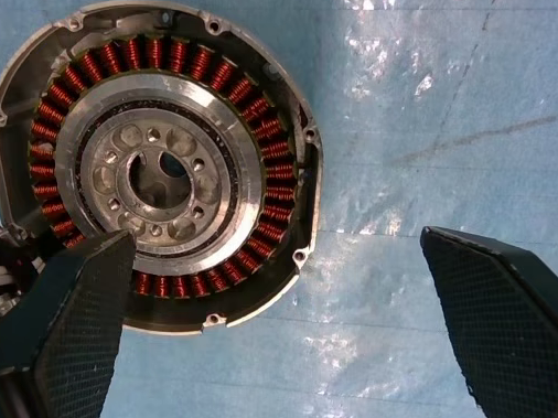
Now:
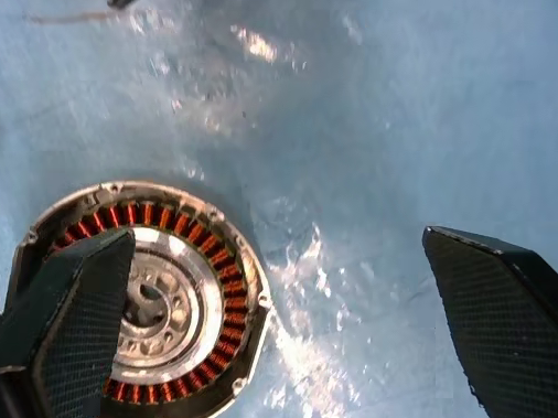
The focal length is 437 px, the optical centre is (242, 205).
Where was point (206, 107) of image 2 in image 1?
out of view
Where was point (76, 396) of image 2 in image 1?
on the gripper
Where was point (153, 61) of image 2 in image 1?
out of view
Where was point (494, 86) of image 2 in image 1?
out of view
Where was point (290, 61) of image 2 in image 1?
out of view
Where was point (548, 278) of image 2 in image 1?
on the gripper
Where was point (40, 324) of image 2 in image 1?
on the gripper
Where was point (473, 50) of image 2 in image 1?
out of view
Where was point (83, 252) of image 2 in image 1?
on the gripper
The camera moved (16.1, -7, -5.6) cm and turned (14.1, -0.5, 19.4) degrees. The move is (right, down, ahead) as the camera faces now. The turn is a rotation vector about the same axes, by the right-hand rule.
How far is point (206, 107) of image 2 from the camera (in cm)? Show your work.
Same point in image 1: out of view, so can't triangulate
Depth by eye ≈ 17.2 cm
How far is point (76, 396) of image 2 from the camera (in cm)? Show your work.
Same point in image 1: it moves with the camera, so can't triangulate
Depth by eye ≈ 7.0 cm
